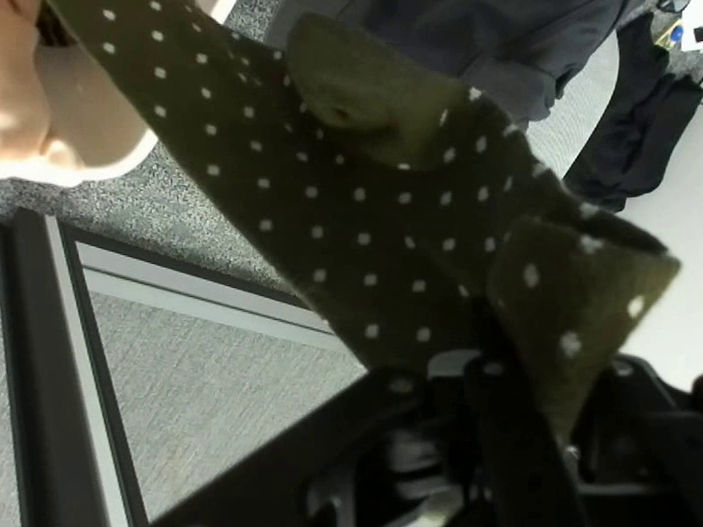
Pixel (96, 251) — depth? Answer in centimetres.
~121.6 centimetres.
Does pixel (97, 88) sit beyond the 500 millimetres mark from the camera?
No.
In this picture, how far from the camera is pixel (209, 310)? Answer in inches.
~56.5 inches.
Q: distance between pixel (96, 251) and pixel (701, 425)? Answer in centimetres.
~123.0 centimetres.
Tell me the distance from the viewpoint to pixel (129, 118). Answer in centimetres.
~30.9 centimetres.
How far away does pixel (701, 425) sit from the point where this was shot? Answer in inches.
~3.9 inches.
